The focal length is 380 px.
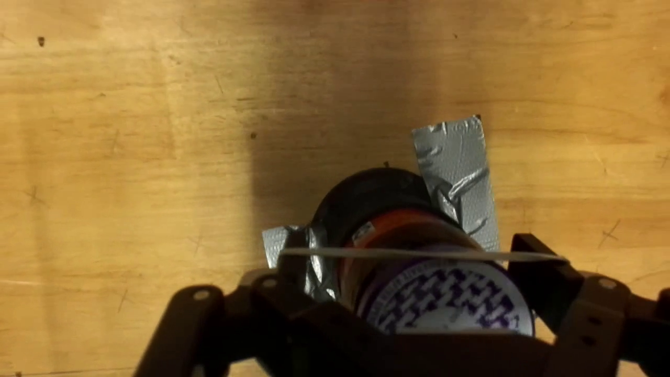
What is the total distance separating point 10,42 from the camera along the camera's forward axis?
0.797 ft

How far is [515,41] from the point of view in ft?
0.85

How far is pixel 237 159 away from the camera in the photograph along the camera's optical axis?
0.858ft

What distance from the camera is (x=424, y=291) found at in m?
0.14

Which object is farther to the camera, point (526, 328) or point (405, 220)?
point (405, 220)

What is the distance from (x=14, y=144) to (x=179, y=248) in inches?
4.91

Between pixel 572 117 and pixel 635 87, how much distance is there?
0.156ft

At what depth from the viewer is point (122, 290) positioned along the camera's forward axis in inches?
10.65

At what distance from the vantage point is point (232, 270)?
0.27 m

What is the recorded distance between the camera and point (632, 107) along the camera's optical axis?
0.27m

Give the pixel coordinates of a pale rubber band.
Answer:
[377,253]

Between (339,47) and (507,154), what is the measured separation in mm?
138

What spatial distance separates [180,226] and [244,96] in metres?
0.10

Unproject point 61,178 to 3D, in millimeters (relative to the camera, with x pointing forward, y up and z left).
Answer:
(257, 8, 185)

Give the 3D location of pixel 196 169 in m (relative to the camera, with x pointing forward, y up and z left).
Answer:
(0.261, 0.014, 0.096)

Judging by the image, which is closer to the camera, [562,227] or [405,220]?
[405,220]

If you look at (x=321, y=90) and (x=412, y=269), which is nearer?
(x=412, y=269)

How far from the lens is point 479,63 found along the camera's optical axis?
26.0 cm
